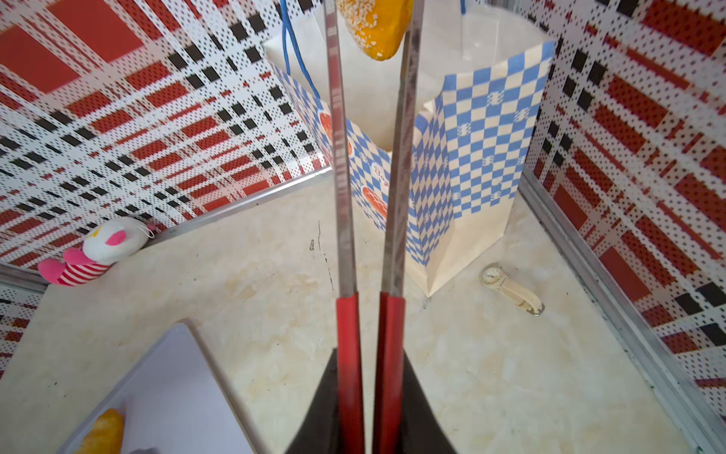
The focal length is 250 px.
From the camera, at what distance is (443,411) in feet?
1.021

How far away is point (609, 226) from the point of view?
1.143 ft

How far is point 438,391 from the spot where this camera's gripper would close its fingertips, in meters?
0.287

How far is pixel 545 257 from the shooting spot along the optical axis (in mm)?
362

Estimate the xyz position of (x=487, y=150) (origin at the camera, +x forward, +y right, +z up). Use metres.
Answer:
(0.235, 0.111, 0.061)

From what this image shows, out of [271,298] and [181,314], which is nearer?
[271,298]

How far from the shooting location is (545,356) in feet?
1.015

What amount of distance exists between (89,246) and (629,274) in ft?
3.174

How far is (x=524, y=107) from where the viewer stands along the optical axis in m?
0.205

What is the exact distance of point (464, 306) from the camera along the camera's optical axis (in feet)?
1.188

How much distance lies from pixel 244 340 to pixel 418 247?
0.353m

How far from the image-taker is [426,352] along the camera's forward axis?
0.347 m

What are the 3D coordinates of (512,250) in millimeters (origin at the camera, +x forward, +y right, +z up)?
(380, 215, -40)

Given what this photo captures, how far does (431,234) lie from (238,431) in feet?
1.239

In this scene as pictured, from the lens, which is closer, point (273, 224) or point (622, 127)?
point (622, 127)

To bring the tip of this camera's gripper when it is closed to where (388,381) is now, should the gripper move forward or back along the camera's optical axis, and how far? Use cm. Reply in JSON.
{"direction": "back", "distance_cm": 3.3}

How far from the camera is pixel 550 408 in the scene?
0.286m

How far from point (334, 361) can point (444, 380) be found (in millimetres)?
303

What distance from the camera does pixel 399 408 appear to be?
0.060 meters

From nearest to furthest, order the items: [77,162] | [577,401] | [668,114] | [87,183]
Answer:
[668,114] < [577,401] < [77,162] < [87,183]

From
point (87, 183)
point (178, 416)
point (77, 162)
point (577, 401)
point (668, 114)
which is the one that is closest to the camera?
point (668, 114)

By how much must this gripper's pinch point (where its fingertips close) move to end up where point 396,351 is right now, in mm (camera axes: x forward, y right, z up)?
(-32, 8, 21)

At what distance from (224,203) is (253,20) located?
16.54 inches

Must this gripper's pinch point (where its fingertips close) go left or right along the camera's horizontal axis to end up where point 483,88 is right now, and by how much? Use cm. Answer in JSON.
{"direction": "right", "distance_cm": 8.4}

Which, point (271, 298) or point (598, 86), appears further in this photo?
point (271, 298)

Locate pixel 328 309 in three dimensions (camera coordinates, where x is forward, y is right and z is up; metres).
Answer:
(0.415, -0.065, -0.134)

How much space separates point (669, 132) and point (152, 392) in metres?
0.760
